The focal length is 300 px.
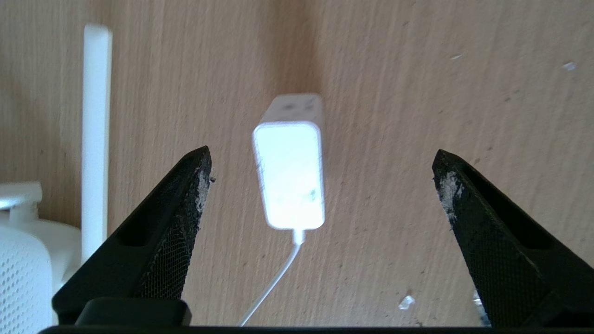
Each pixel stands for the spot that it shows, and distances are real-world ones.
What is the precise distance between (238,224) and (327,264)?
61 millimetres

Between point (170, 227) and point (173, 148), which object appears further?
point (173, 148)

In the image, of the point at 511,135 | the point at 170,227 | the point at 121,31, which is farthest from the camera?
the point at 121,31

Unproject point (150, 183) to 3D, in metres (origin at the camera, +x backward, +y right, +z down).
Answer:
(-0.196, -0.095, 0.008)

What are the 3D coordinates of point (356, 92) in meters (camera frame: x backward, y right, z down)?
(-0.172, 0.034, -0.045)

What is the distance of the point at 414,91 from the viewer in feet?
0.55

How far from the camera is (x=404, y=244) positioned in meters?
0.18

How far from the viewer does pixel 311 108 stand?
14.5cm

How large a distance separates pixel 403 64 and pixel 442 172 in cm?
8.0

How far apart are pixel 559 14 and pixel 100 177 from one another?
27.2 cm

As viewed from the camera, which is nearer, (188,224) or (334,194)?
(188,224)

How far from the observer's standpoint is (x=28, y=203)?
0.601 feet

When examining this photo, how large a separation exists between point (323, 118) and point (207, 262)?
0.391ft

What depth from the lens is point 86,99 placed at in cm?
19.0

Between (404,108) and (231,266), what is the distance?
144mm

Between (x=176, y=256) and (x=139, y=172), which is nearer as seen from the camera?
(x=176, y=256)

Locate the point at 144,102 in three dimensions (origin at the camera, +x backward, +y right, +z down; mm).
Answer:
(-189, -96, -43)

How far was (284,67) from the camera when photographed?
0.17 meters

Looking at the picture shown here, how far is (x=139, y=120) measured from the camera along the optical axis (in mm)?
191

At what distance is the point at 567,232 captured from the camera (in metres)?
0.16

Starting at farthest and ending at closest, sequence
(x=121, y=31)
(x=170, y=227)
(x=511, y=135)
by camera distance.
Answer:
(x=121, y=31) → (x=511, y=135) → (x=170, y=227)

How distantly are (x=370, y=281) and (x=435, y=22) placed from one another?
6.00 inches

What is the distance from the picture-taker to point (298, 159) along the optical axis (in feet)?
0.43
